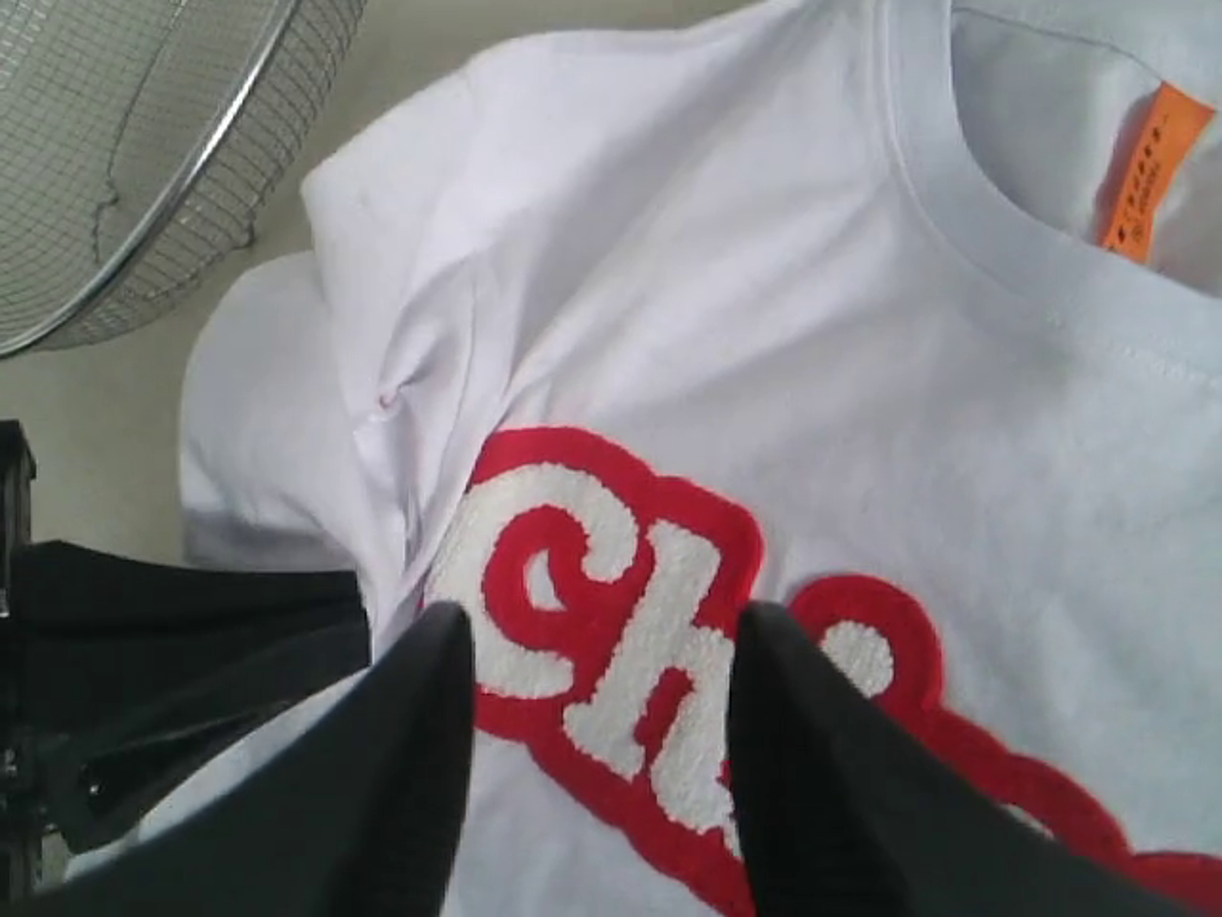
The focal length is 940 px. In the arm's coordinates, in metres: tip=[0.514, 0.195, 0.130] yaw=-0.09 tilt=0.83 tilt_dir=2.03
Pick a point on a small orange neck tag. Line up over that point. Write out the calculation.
Small orange neck tag: at (1177, 119)
Where the gripper would land: (848, 701)
Error right in the picture ≈ 0.087 m
Error up in the picture ≈ 0.130 m
Picture right, in the arm's axes = (cos(yaw), sin(yaw)) = (cos(-0.09), sin(-0.09)) = (0.996, -0.090)
Picture up, in the arm's axes = (-sin(yaw), cos(yaw)) = (0.090, 0.996)
Move = error right · picture right + error up · picture up = 0.087 · (0.996, -0.090) + 0.130 · (0.090, 0.996) = (0.098, 0.122) m
New position = tip + move = (0.514, 0.195) + (0.098, 0.122) = (0.612, 0.317) m
Distance to move = √(0.098² + 0.122²) = 0.156 m
Lined up before the move (within 0.02 m)? 0.156 ≥ 0.02, so no
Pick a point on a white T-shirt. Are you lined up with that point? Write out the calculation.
White T-shirt: at (659, 329)
Where the gripper would land: (848, 701)
Error right in the picture ≈ -0.044 m
Error up in the picture ≈ 0.100 m
Picture right, in the arm's axes = (cos(yaw), sin(yaw)) = (cos(-0.09), sin(-0.09)) = (0.996, -0.090)
Picture up, in the arm's axes = (-sin(yaw), cos(yaw)) = (0.090, 0.996)
Move = error right · picture right + error up · picture up = -0.044 · (0.996, -0.090) + 0.100 · (0.090, 0.996) = (-0.035, 0.104) m
New position = tip + move = (0.514, 0.195) + (-0.035, 0.104) = (0.479, 0.299) m
Distance to move = √((-0.035)² + 0.104²) = 0.110 m
Lined up (within 0.02 m)? 0.110 ≥ 0.02, so no
